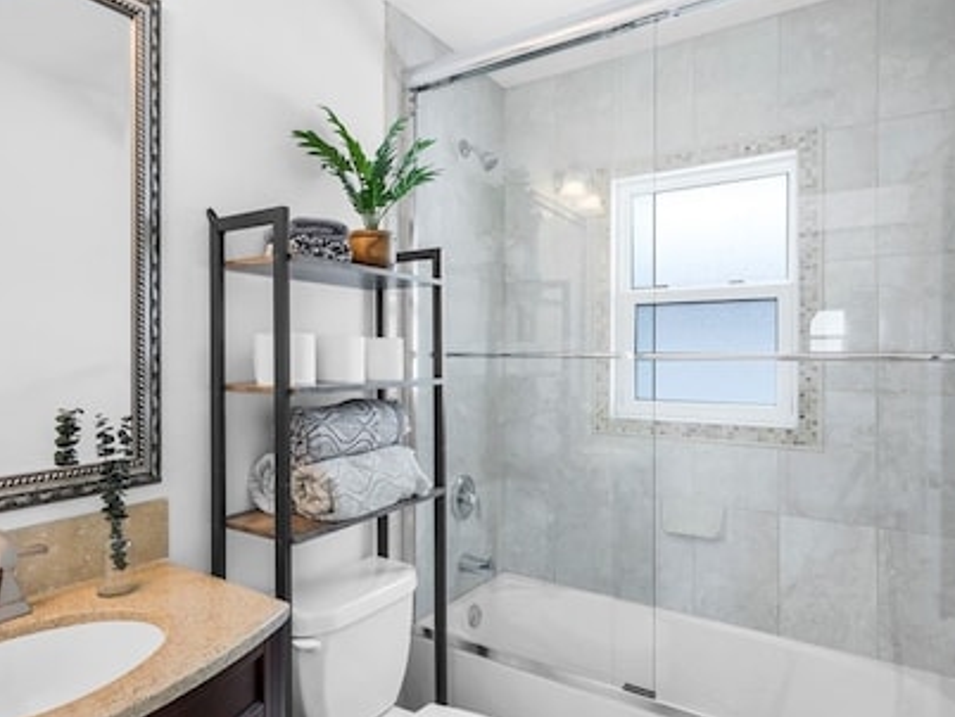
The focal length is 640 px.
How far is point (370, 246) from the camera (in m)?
1.634
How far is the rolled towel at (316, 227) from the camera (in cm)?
151.0
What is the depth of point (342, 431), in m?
1.562
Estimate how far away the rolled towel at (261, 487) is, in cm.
153.6
